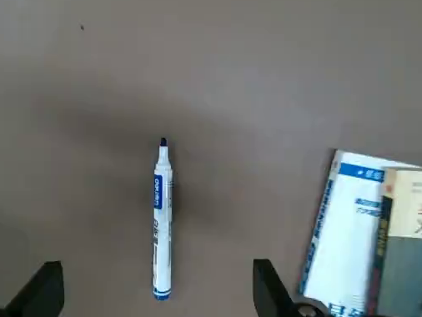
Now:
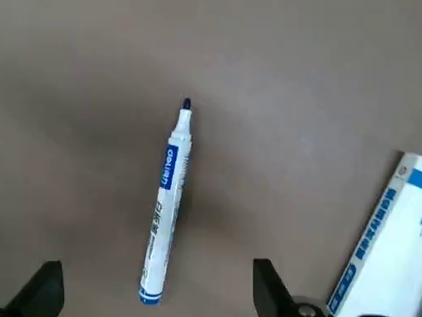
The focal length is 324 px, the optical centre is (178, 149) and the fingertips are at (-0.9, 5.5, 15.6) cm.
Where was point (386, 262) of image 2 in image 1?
[336, 236]
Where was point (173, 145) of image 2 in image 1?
[158, 175]
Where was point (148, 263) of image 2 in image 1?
[156, 267]
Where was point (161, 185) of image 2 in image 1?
[154, 206]
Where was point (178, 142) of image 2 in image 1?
[162, 172]
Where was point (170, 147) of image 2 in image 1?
[156, 176]
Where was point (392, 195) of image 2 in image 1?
[331, 185]
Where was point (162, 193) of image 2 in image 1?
[156, 213]
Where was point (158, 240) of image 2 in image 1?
[160, 249]
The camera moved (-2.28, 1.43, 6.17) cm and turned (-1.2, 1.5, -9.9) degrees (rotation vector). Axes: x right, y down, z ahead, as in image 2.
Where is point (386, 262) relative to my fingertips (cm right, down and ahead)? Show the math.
Same point in image 1: (336, 236)
Lens distortion: small
Without the rotation = (336, 236) rotated by (1.2, -1.5, 9.9) degrees = (308, 252)
Disparity in x = 308 - 386 = -78 px
Pixels from centre = 308 - 178 = 130 px
Depth = (focal length * move right - pixels from centre * move ahead) / disparity = (324 * (-2.28) - 130 * 6.17) / (-78) = (-738.72 - 802.1) / (-78) = -1540.82 / (-78) = 19.8 cm
Right of the camera ~ 12.9 cm
Down from the camera ~ 7.0 cm
Offset = (right, down, depth) - fingertips = (12.9, 7.0, 19.8) - (-0.9, 5.5, 15.6) = (13.8, 1.5, 4.2) cm
Between the fingers? no
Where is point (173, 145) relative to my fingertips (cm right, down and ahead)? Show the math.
Same point in image 1: (158, 175)
Lens distortion: small
Without the rotation = (158, 175) rotated by (1.2, -1.5, 9.9) degrees = (146, 164)
Disparity in x = 146 - 173 = -27 px
Pixels from centre = 146 - 178 = -32 px
Depth = (focal length * move right - pixels from centre * move ahead) / disparity = (324 * (-2.28) - (-32) * 6.17) / (-27) = (-738.72 - (-197.44)) / (-27) = -541.28 / (-27) = 20.0 cm
Right of the camera = (x - centre x) * depth / focal length = (173 - 178) * 20.0 / 324 = -0.3 cm
Down from the camera = (y - centre y) * depth / focal length = (145 - 149) * 20.0 / 324 = -0.2 cm
Offset = (right, down, depth) - fingertips = (-0.3, -0.2, 20.0) - (-0.9, 5.5, 15.6) = (0.6, -5.7, 4.4) cm
Between the fingers? no
